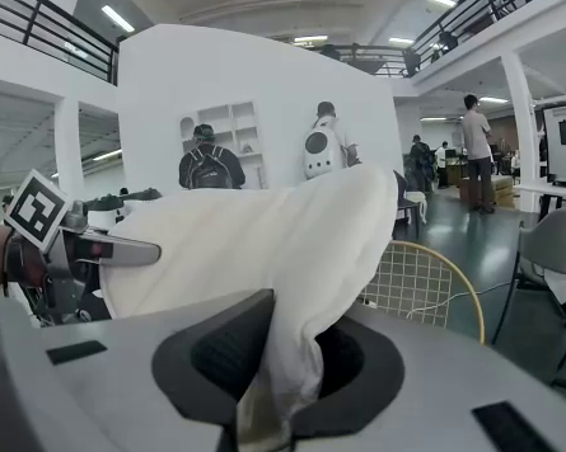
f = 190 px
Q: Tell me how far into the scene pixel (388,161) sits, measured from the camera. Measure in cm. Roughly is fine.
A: That's 229 centimetres.
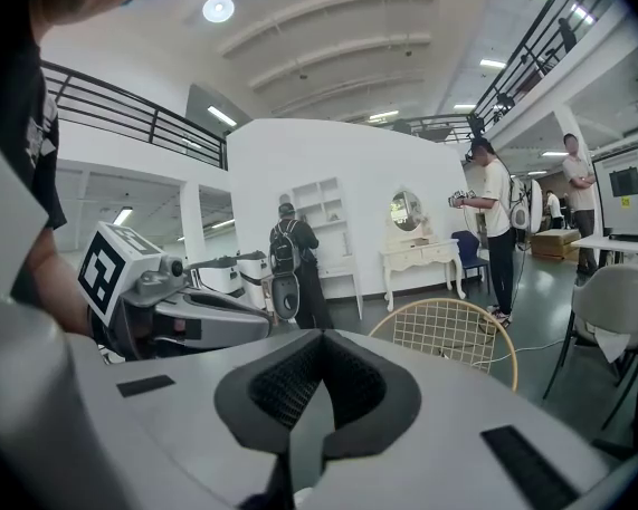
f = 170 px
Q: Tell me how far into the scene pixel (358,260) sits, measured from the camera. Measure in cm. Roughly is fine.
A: That's 242 centimetres.
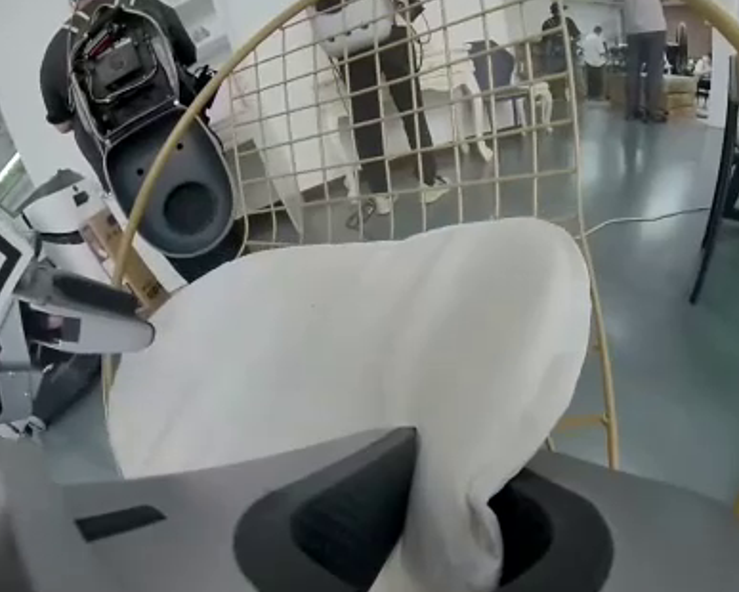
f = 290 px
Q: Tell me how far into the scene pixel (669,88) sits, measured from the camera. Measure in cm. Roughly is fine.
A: That's 149 centimetres.
